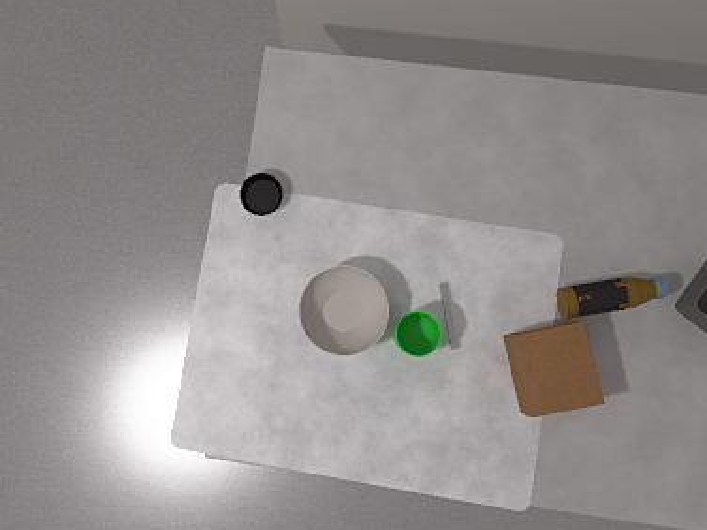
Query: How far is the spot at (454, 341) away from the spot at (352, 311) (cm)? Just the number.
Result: 15.1
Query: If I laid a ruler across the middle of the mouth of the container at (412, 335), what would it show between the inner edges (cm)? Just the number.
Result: 5.9
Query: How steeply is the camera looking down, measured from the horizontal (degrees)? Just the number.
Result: 84
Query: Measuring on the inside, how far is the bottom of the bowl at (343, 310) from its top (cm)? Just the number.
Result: 4.6
